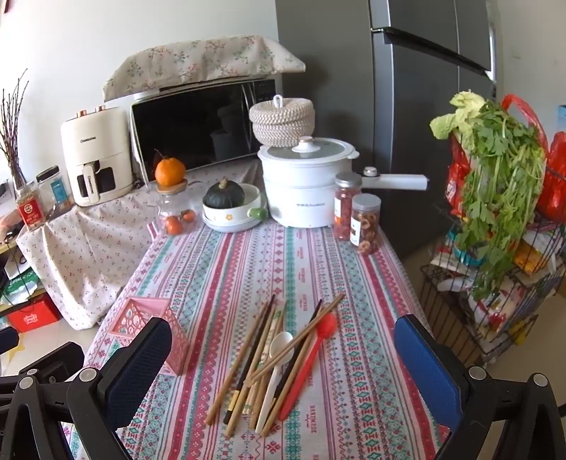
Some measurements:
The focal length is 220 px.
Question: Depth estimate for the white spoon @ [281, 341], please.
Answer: Roughly 14.8 inches

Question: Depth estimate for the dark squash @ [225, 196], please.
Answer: Roughly 25.0 inches

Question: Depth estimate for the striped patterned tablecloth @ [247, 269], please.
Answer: Roughly 21.5 inches

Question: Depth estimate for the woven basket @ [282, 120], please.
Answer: Roughly 23.1 inches

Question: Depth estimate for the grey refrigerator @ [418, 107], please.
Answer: Roughly 26.2 inches

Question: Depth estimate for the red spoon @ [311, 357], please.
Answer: Roughly 13.8 inches

